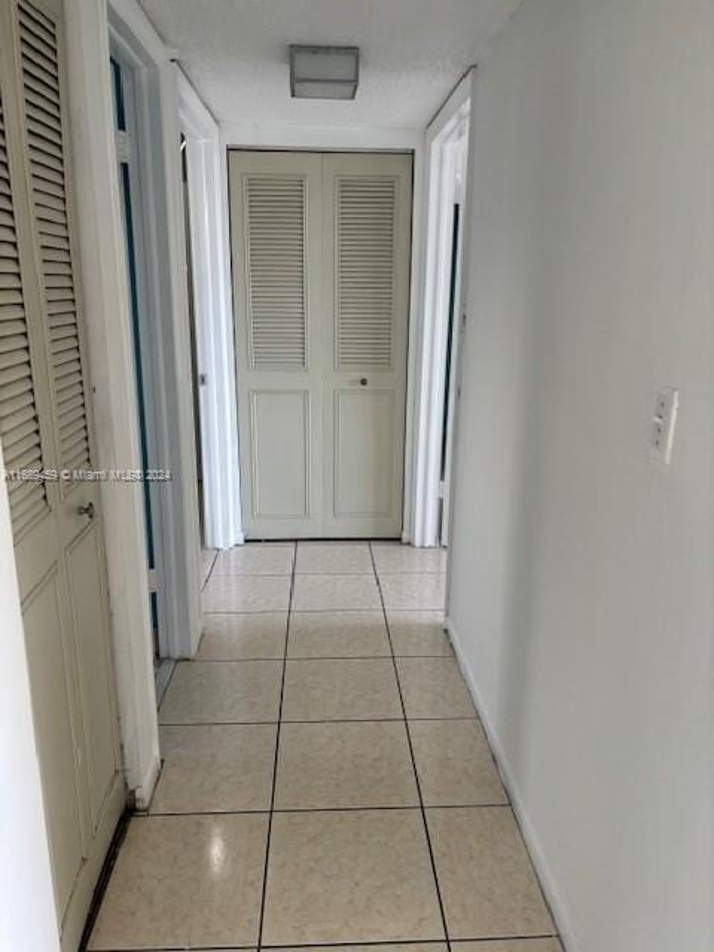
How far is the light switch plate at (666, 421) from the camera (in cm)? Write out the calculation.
Endpoints: (674, 388), (664, 463)
Physical span ~ 12.5 cm
Span in the image = sqrt((674 - 664)**2 + (463 - 388)**2) = 76 px
Focal length ~ 680 px
Depth = focal length * physical span / span in the image = 680 * 12.5 / 76 = 111.8 cm
